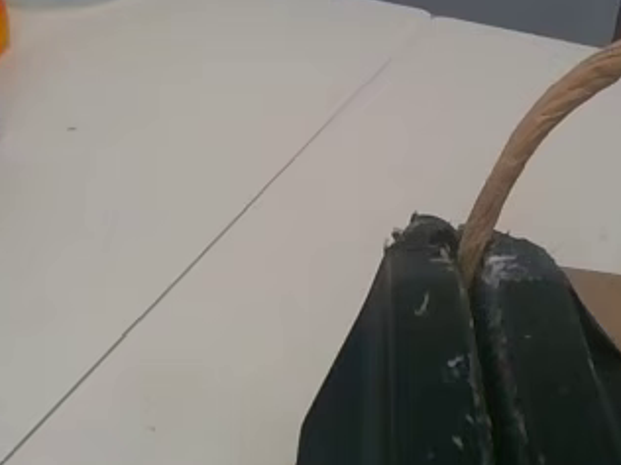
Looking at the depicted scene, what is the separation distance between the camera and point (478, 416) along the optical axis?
61 mm

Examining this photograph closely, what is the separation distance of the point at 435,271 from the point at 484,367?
0.040ft

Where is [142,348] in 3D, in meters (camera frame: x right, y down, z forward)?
(-0.074, 0.051, 0.360)

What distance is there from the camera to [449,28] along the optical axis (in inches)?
25.06

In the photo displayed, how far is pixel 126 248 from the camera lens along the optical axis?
0.42 meters

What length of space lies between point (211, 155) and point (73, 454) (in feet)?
0.70

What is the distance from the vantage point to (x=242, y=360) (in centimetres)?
35.2

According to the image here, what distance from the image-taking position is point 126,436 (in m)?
0.32

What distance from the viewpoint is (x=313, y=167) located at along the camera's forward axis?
0.47 metres

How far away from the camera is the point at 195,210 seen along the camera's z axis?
0.44 meters

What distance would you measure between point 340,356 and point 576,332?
2.3cm

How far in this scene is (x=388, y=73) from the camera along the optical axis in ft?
1.86

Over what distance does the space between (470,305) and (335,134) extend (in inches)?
16.99

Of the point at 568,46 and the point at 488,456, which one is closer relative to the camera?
the point at 488,456

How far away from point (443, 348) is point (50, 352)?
32.1 centimetres

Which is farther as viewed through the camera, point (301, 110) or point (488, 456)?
point (301, 110)

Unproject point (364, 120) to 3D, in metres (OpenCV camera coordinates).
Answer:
(0.036, -0.074, 0.513)

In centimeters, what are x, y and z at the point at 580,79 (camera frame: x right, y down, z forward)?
(3.1, -1.8, 8.6)

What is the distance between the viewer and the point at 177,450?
31.7cm
